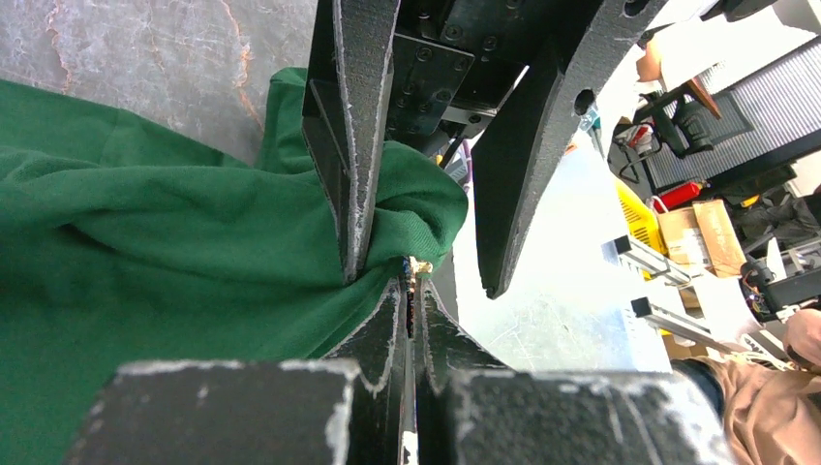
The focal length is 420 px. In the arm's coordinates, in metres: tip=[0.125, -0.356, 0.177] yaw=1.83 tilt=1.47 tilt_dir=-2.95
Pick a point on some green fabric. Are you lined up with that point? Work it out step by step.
Green fabric: pixel (169, 254)
Going straight down, the gripper lands at: (256, 378)
Error right in the picture ≈ -0.071 m
Error up in the picture ≈ 0.046 m
Picture right, in the arm's axes = (cos(yaw), sin(yaw)) = (cos(1.83), sin(1.83)) = (-0.256, 0.967)
Picture up, in the arm's axes = (-sin(yaw), cos(yaw)) = (-0.967, -0.256)
Move = error right · picture right + error up · picture up = -0.071 · (-0.256, 0.967) + 0.046 · (-0.967, -0.256) = (-0.026, -0.080) m
New position = tip + move = (0.125, -0.356) + (-0.026, -0.080) = (0.099, -0.436) m
Length of the move = √((-0.026)² + (-0.080)²) = 0.084 m
Lined up (within 0.02 m)? 0.084 ≥ 0.02, so no
